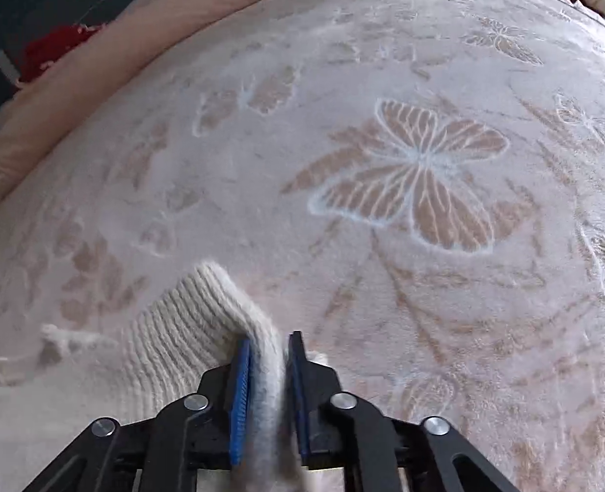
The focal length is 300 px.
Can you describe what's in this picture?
A black gripper holds a fold of a cream ribbed knit garment over a pale pink cover patterned with butterflies and leaves.
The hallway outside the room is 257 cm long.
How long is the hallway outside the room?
257 cm
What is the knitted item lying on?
A butterfly-patterned bed cover
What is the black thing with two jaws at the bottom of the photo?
A gripper
In three-dimensional space, how far apart are the spot at (202, 184) and the sweater near (181, 332) (centimetres)?
Just about 11.5 cm.
Given the spot at (253, 404) and the sweater near (181, 332), return the one farther from the camera.
Looks like the sweater near (181, 332).
